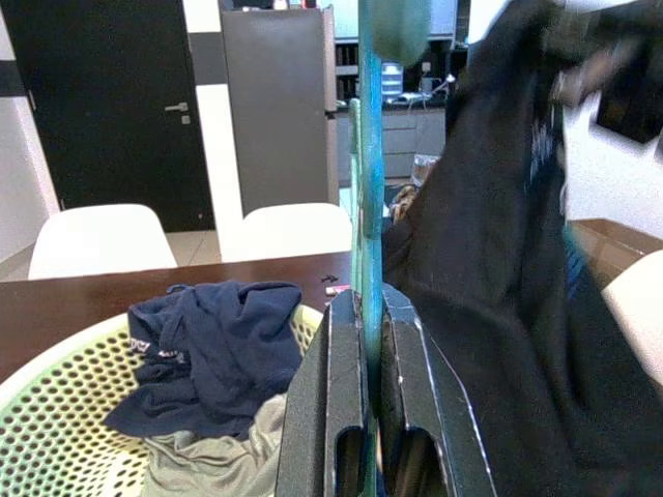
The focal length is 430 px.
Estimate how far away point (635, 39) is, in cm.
19.0
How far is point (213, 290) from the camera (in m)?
0.474
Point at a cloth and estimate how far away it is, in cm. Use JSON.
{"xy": [218, 344], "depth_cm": 41.9}
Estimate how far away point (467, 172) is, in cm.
22.9
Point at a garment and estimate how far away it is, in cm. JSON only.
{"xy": [190, 465], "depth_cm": 36.2}
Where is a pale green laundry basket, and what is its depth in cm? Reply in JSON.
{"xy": [58, 450], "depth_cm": 38.6}
